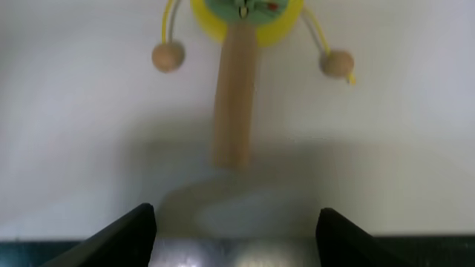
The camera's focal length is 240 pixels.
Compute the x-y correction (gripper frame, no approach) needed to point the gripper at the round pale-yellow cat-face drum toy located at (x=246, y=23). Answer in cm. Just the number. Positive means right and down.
[0.3, -6.8]

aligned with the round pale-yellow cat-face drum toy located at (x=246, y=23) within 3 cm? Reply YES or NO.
NO

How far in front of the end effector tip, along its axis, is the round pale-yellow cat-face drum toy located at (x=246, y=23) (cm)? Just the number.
3.6

